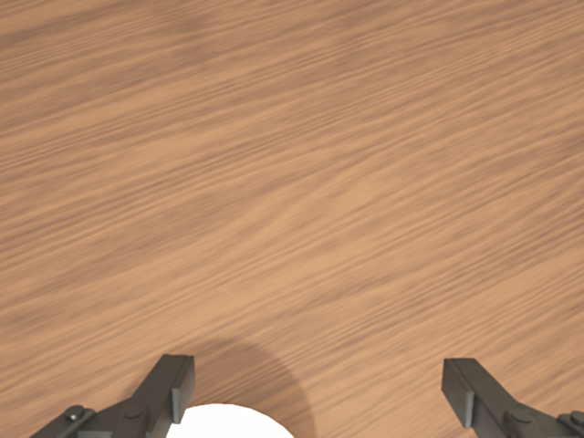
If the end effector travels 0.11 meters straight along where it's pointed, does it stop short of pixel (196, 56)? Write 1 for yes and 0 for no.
1
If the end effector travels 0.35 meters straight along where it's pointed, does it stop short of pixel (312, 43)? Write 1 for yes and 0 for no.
0
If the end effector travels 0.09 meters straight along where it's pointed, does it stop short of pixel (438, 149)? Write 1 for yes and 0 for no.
1
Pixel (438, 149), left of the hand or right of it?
Right.
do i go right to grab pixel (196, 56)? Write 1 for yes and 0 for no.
0
